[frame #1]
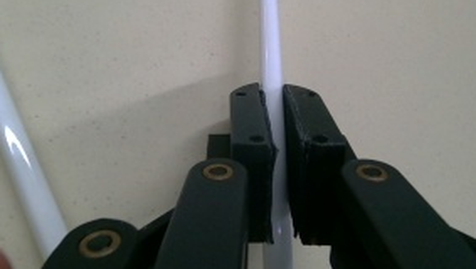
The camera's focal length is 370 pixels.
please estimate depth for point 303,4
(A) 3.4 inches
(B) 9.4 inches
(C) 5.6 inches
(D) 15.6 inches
C
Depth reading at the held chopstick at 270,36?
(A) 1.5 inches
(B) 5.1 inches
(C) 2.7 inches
B
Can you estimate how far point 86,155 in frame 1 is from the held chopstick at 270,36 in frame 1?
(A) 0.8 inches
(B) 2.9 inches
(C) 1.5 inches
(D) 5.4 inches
B
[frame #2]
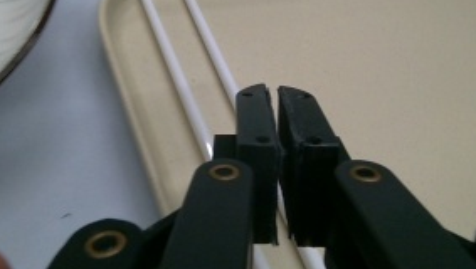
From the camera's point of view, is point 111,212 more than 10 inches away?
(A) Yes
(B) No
B
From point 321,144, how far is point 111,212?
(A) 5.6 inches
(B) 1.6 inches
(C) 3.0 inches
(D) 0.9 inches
C
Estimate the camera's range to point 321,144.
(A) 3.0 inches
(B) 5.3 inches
A
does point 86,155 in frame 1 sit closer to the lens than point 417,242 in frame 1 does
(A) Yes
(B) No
B
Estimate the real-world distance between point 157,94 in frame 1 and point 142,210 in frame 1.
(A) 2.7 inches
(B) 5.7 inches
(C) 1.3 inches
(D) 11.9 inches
C
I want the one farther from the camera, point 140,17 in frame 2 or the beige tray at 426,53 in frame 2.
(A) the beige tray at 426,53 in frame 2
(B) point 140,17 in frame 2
A
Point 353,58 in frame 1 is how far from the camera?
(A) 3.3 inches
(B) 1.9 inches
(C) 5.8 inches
C
